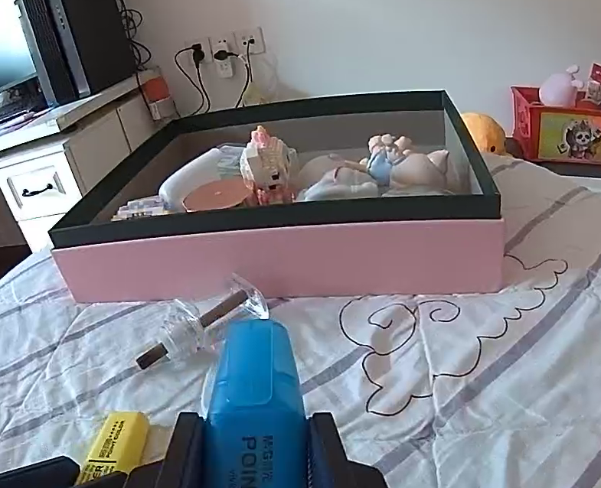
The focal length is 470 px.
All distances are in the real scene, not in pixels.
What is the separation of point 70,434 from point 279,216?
0.515 feet

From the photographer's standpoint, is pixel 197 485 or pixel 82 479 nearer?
pixel 197 485

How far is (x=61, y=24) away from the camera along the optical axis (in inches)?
42.30

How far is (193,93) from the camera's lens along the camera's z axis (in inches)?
57.33

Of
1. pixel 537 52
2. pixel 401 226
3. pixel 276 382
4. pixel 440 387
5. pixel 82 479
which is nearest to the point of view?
pixel 276 382

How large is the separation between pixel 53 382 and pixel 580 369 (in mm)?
278

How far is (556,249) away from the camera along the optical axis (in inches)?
10.69

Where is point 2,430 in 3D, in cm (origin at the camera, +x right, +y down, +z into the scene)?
(-16.0, 9.6, 20.2)

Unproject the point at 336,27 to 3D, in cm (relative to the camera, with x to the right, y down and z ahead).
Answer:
(11.7, -64.4, 129.2)

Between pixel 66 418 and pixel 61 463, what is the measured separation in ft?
0.16

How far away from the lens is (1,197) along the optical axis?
1923mm

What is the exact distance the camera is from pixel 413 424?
7.21 inches

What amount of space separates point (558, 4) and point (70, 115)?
1.37m

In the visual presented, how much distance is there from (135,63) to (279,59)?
1.504 feet

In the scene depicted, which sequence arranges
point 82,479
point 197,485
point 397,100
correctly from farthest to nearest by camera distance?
point 397,100 > point 82,479 > point 197,485

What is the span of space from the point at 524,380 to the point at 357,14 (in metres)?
1.30

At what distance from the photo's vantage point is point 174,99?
148.1cm

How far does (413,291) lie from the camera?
0.851ft

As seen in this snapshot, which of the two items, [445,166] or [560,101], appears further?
[560,101]

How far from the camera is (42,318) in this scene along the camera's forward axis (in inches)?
11.46

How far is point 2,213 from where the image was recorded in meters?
1.97

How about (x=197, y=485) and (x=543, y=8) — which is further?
(x=543, y=8)

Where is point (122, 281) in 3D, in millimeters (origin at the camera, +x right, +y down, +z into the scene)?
(-115, 22, 291)
